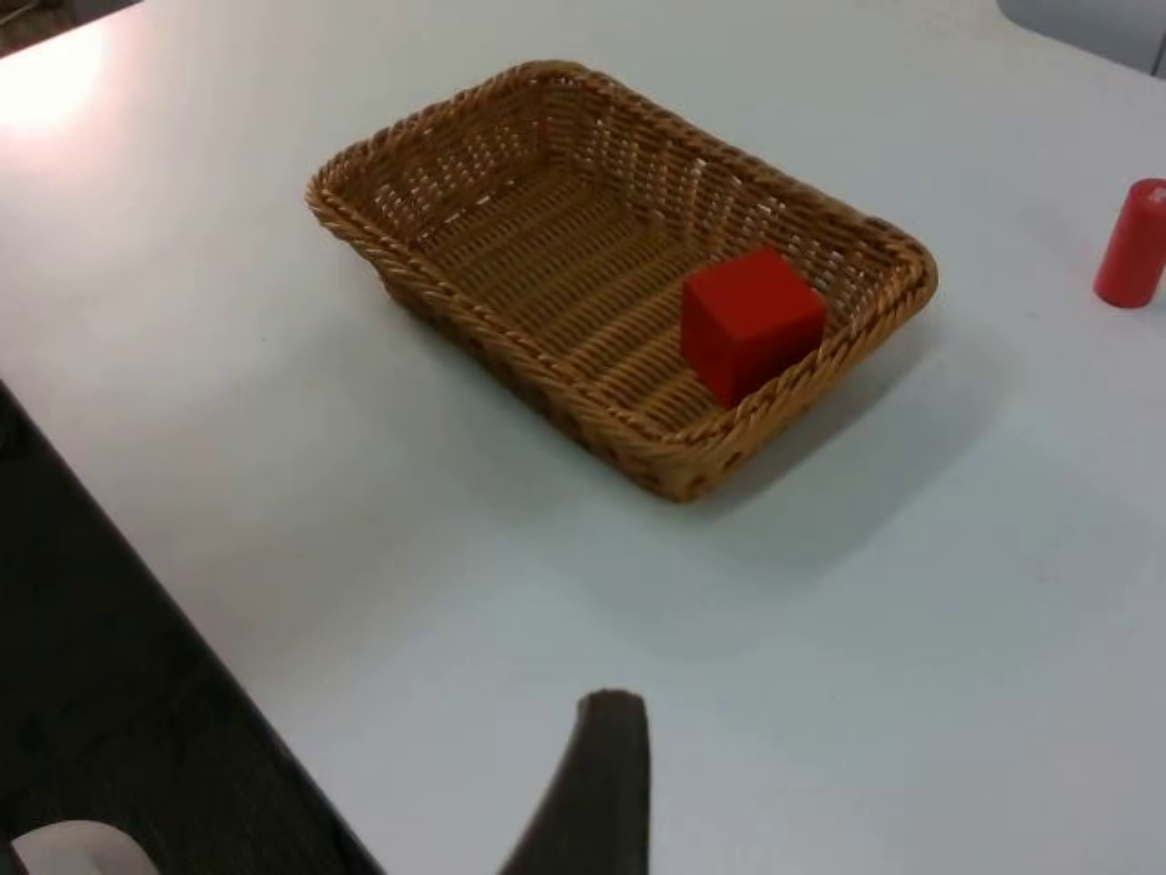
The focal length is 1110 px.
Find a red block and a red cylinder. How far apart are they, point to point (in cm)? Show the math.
Red block: at (751, 314), depth: about 48.6 cm
Red cylinder: at (1135, 256), depth: about 55.4 cm
Difference across the image: about 20.3 cm
Depth difference = 55.4 - 48.6 = 6.8 cm
Total distance = sqrt(difference across the image^2 + depth difference^2) = sqrt(20.3^2 + 6.8^2) = 21.4 cm
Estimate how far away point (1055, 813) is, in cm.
39.5
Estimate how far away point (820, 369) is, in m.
0.477
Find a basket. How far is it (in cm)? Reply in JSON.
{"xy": [536, 214], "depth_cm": 64.3}
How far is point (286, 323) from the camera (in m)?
0.607
